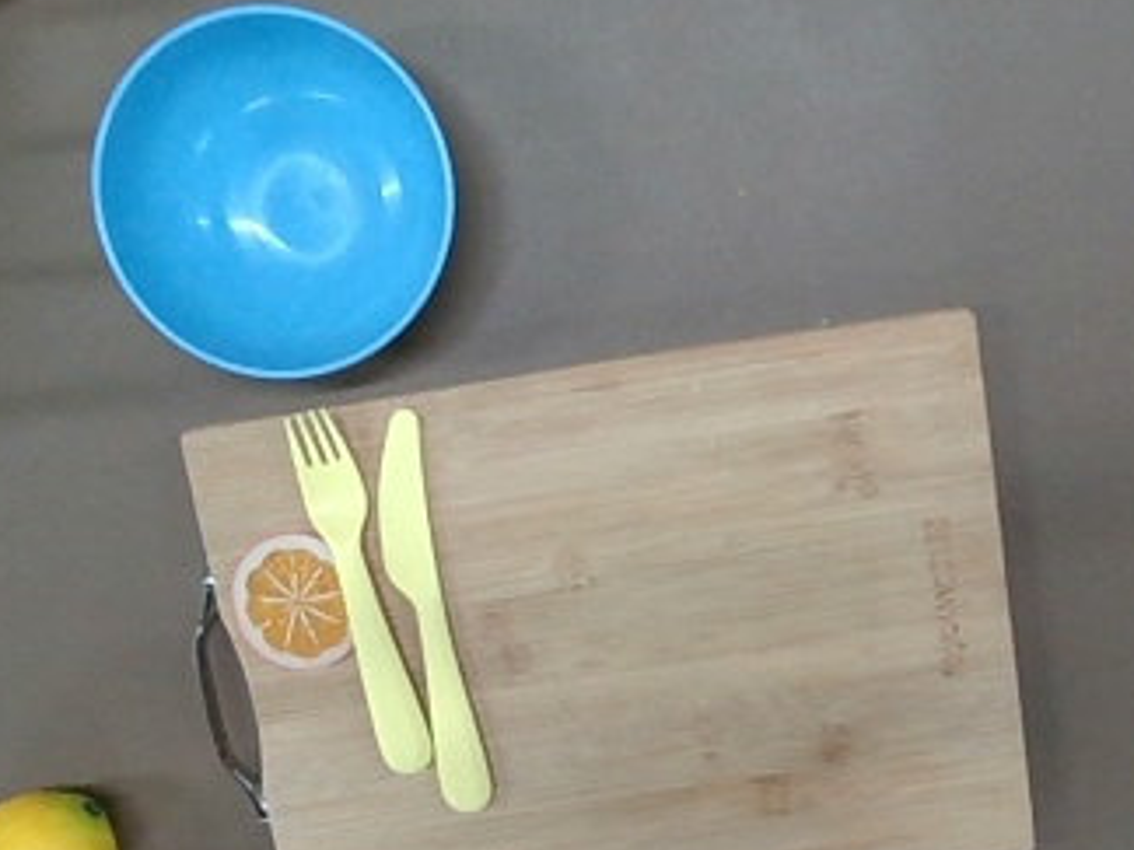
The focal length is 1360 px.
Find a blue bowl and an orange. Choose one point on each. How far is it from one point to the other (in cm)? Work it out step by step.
Blue bowl: pixel (274, 183), depth ≈ 54.3 cm
Orange: pixel (288, 610), depth ≈ 57.0 cm
Difference in the image plane ≈ 17.3 cm
Depth difference = 57.0 - 54.3 = 2.7 cm
Straight-line distance = sqrt(difference in the image plane^2 + depth difference^2) = sqrt(17.3^2 + 2.7^2) = 17.5 cm
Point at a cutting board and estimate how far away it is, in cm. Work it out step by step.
Position in the image: (726, 550)
Opposite edges: (251, 691), (1002, 581)
Size in pixels = sqrt((1002 - 251)^2 + (691 - 581)^2) = 759 px
Real size ≈ 32.2 cm
Depth = focal length * real size / size in pixels = 1360 * 32.2 / 759 = 57.7 cm
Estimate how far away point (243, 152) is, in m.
0.537
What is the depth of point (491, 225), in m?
0.554
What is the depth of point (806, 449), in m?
0.557
